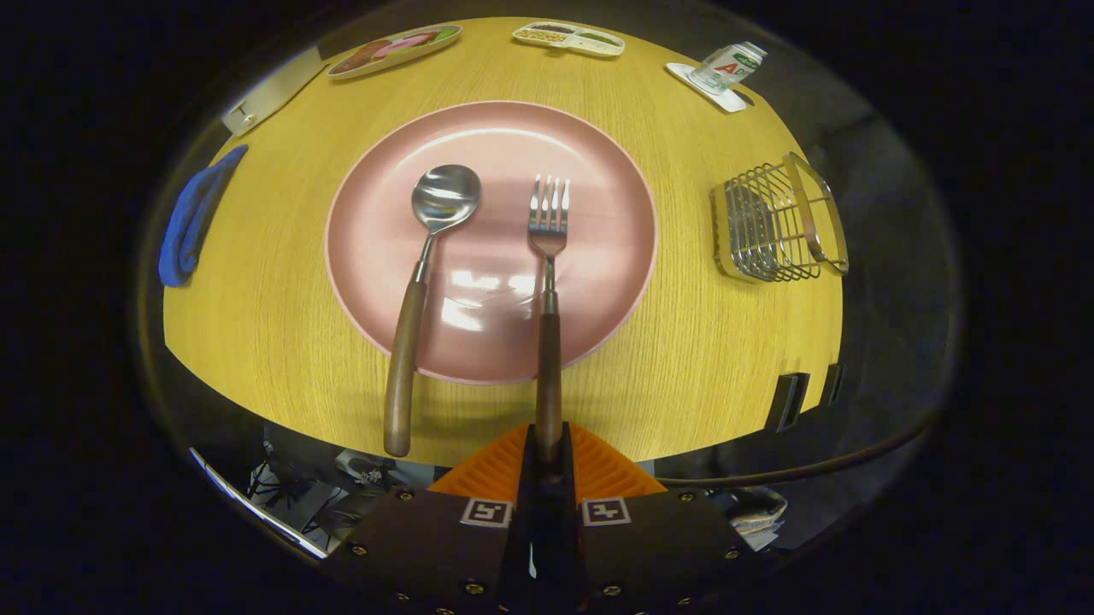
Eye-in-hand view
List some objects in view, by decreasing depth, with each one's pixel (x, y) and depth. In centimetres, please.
1. pink plate: [482, 307]; 16.1 cm
2. spoon with wooden handle: [445, 196]; 14.2 cm

